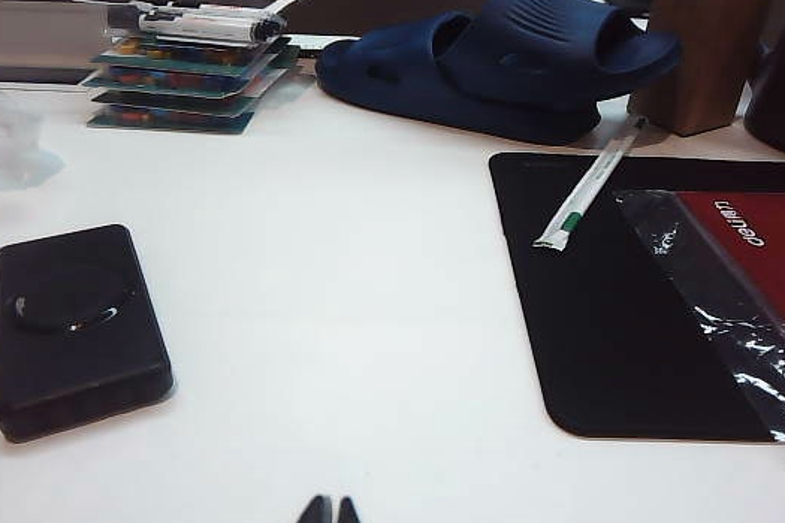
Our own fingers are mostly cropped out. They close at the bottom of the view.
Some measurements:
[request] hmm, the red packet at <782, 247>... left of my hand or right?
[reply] Right
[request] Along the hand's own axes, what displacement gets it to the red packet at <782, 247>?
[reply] Right by 24.0 centimetres, down by 13.9 centimetres, forward by 29.8 centimetres
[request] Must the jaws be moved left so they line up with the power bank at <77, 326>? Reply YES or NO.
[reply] YES
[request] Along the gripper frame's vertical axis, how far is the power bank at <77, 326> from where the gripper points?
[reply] Down by 11.6 centimetres
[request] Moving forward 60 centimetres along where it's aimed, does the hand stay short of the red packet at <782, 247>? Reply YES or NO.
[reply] NO
